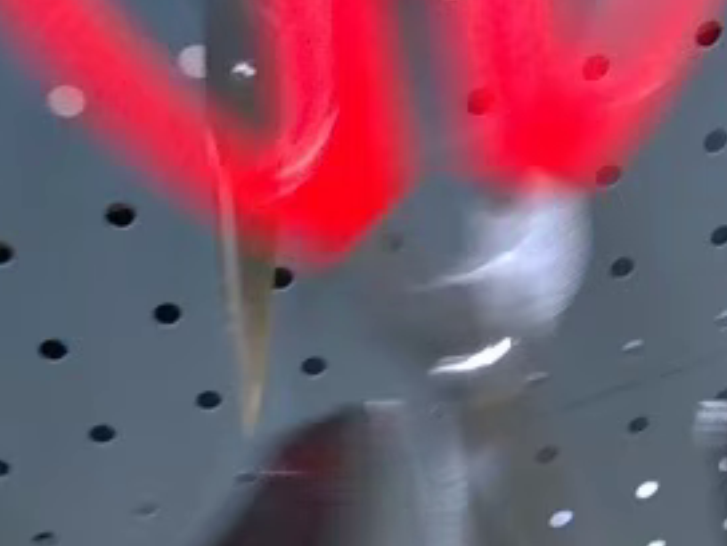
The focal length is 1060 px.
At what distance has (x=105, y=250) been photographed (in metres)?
0.23

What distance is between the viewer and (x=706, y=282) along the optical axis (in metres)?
0.26

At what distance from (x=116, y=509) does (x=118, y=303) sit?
0.06 meters

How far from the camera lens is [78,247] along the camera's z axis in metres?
0.23

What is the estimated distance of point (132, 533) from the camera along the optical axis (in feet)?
0.89

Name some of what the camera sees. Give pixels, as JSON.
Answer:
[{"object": "blades", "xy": [474, 544]}]

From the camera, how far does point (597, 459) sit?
28.6 centimetres

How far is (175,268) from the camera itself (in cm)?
23.6

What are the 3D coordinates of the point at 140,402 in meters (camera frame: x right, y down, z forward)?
(-0.052, 0.031, 0.251)

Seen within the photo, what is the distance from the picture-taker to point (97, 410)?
0.821 feet

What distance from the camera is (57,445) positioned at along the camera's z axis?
253mm

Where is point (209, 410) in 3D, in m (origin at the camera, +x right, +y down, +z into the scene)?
(-0.036, 0.033, 0.255)
